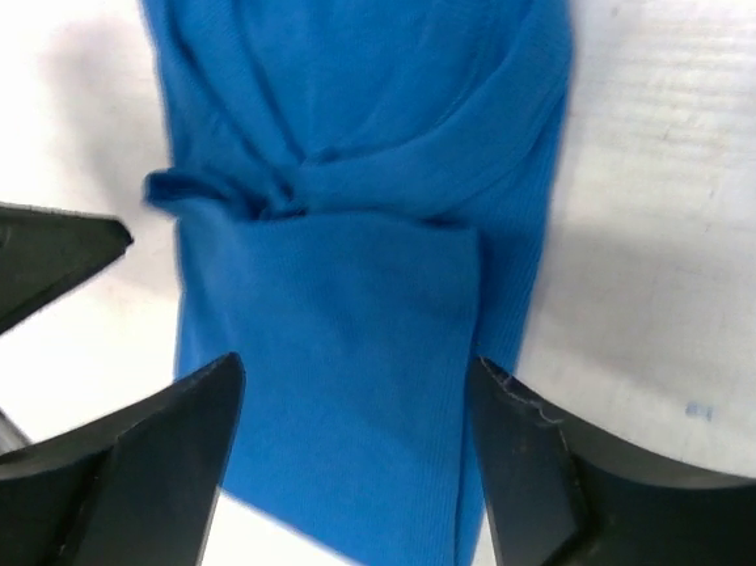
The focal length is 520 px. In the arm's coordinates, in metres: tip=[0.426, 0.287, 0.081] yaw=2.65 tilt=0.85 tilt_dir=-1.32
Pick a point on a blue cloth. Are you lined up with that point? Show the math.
Blue cloth: pixel (363, 134)
Spot straight below the gripper: (443, 326)
Error right in the picture ≈ -0.035 m
Error up in the picture ≈ 0.065 m
Picture right, in the arm's axes = (cos(yaw), sin(yaw)) = (cos(2.65), sin(2.65)) = (-0.882, 0.472)
Picture up, in the arm's axes = (-sin(yaw), cos(yaw)) = (-0.472, -0.882)
Move = error right * picture right + error up * picture up = -0.035 * (-0.882, 0.472) + 0.065 * (-0.472, -0.882) = (0.000, -0.074) m
Target = tip + move = (0.426, 0.287) + (0.000, -0.074) = (0.426, 0.213) m
Distance to move = sqrt(0.000^2 + (-0.074)^2) = 0.074 m
Lined up (within 0.02 m)? 0.074 >= 0.02, so no
